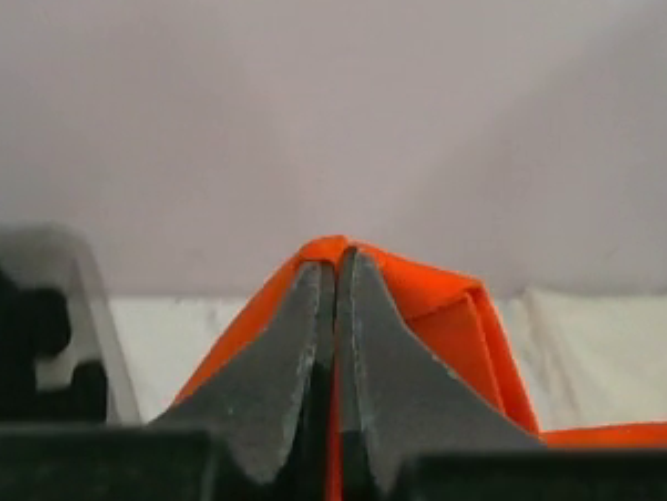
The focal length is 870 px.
- the spot at pixel (663, 65) distance from lens: 83.6 cm
- the spot at pixel (140, 191) z-depth: 81.7 cm
- sensor-to-spot at pixel (229, 280) distance: 92.6 cm
- estimated depth of the spot at pixel (43, 409): 73.7 cm
- camera range gap the spot at pixel (515, 322) over the spot at pixel (74, 240): 18.3 cm
- the spot at pixel (131, 191) camera distance: 81.5 cm
